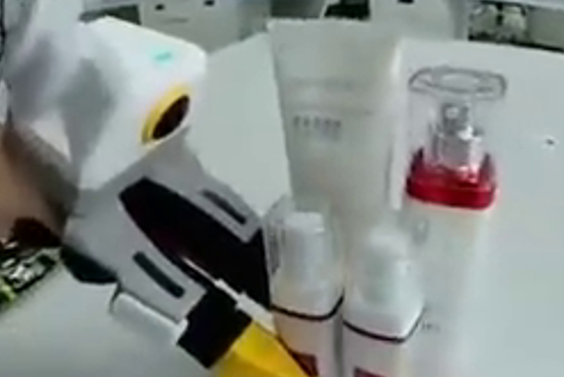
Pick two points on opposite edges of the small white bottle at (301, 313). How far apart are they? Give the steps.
True span ≈ 2.7 cm
Edges: (275, 313), (339, 313)
Span in the image = 339 - 275 = 64 px
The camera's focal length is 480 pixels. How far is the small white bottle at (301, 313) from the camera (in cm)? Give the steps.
Distance from the camera = focal length · true span / span in the image = 480 · 2.7 / 64 = 20.2 cm
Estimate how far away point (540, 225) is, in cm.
38.6
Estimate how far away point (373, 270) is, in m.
0.18
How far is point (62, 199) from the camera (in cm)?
17.7
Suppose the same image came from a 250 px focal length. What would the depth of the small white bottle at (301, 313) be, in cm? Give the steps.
Distance from the camera = focal length · true span / span in the image = 250 · 2.7 / 64 = 10.5 cm
